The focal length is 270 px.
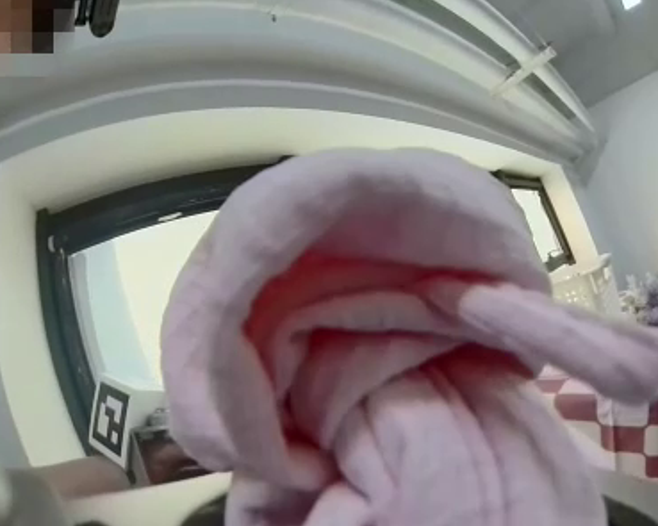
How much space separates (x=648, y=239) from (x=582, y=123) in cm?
165.4

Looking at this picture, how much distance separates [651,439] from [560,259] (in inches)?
98.34

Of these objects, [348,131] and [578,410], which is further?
[348,131]

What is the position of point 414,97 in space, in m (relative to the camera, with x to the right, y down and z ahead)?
(0.375, -0.851, 1.259)

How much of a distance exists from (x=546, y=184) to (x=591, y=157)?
45.07 inches

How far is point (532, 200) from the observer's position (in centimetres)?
217.1

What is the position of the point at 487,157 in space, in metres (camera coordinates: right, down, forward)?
(1.024, -0.774, 1.627)

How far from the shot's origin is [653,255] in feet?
5.851

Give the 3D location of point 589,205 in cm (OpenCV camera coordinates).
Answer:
(288.4, -85.5, 222.5)

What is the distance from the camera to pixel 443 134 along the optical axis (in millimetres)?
1281

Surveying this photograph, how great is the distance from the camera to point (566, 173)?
2.121m

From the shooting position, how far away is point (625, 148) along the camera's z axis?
6.459ft

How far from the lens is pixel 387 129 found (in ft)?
3.775

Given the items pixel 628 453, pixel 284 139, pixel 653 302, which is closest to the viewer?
pixel 628 453

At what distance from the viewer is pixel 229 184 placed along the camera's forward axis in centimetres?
105.0

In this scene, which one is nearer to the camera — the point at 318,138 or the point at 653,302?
the point at 653,302

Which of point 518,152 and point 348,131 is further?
point 518,152

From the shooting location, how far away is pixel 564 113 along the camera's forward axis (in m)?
1.836

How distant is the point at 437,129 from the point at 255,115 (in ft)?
2.734

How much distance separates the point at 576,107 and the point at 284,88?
218.8 centimetres

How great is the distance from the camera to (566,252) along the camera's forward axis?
2068 mm

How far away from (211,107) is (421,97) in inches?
39.74

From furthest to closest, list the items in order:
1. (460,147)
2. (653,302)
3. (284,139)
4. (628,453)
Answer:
(460,147) > (284,139) > (653,302) > (628,453)
